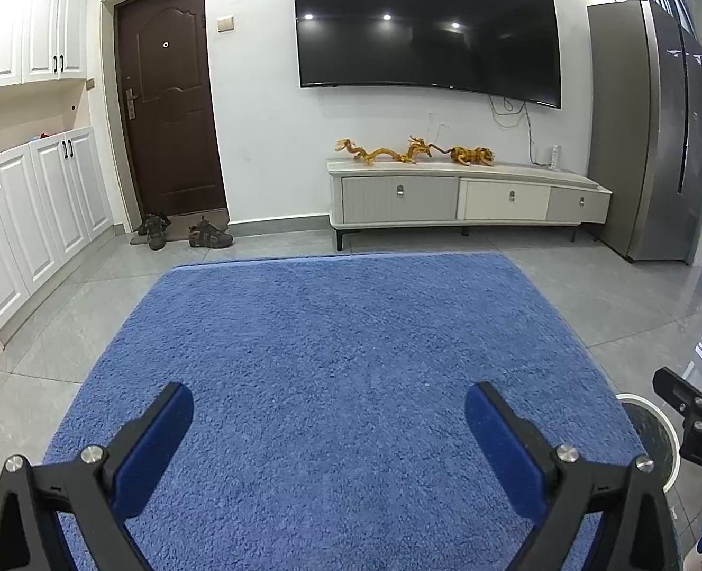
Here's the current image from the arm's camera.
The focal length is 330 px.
1. How far is point x=330, y=162 from where the picture was taken?
Options: 286.4 cm | 160.9 cm
160.9 cm
2. how far behind point x=325, y=489, depth-wise, is point x=539, y=88?
Options: 180.3 cm | 122.9 cm | 264.4 cm | 388.0 cm
122.9 cm
3. Checking: how far is point x=561, y=369 from point x=539, y=88?
Options: 416.1 cm | 192.7 cm | 89.2 cm
192.7 cm
4. Is point x=561, y=369 less than 10 cm away from where the picture was taken?
Options: Yes | No
No
5. Need depth of point x=94, y=435 from the camera.
Options: 12.6 cm | 39.2 cm | 22.2 cm
22.2 cm
